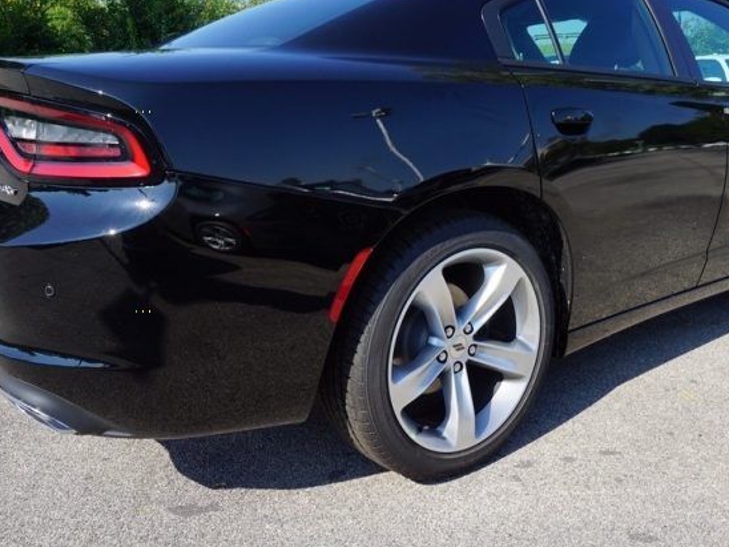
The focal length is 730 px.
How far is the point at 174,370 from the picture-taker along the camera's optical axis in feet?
5.56

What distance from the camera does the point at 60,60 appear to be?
72.6 inches

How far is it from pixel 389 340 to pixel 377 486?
1.66ft

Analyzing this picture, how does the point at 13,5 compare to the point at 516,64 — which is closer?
the point at 516,64

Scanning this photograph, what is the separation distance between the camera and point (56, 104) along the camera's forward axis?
166 cm

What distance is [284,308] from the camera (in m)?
1.75

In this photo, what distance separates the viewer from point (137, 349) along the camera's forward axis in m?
1.66

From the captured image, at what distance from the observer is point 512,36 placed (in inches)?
88.1

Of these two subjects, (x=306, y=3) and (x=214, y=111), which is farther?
(x=306, y=3)

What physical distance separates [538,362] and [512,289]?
268 millimetres

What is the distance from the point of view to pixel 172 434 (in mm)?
1801

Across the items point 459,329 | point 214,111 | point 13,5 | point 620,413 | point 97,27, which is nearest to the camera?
point 214,111

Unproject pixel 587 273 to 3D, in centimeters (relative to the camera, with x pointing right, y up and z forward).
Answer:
(72, 0, 235)

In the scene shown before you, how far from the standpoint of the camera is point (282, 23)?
7.68 feet

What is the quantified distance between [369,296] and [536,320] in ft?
2.11

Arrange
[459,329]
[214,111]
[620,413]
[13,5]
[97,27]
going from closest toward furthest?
[214,111]
[459,329]
[620,413]
[97,27]
[13,5]

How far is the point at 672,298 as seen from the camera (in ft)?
8.92

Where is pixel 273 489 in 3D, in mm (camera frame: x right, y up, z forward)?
(-260, -619, 2151)

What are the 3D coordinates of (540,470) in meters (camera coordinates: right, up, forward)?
(0.53, -0.59, 2.20)

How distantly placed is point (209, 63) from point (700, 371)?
2.18 m

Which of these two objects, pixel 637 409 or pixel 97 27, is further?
pixel 97 27

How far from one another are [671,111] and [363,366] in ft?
4.87

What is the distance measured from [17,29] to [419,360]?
63.2ft
